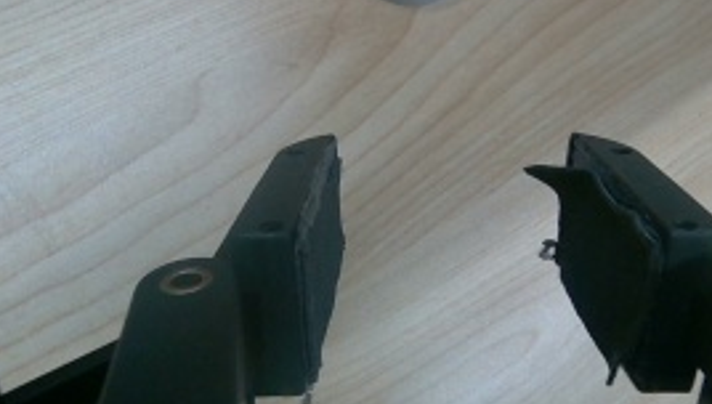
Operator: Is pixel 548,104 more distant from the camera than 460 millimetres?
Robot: no
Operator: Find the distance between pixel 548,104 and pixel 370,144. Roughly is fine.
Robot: 69 millimetres
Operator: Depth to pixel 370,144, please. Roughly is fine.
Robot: 198 millimetres
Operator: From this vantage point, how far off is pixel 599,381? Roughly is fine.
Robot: 190 millimetres
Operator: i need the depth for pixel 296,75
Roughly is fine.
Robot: 201 millimetres
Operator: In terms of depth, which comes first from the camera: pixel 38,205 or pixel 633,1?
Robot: pixel 38,205
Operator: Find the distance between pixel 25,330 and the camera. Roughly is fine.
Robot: 177 millimetres
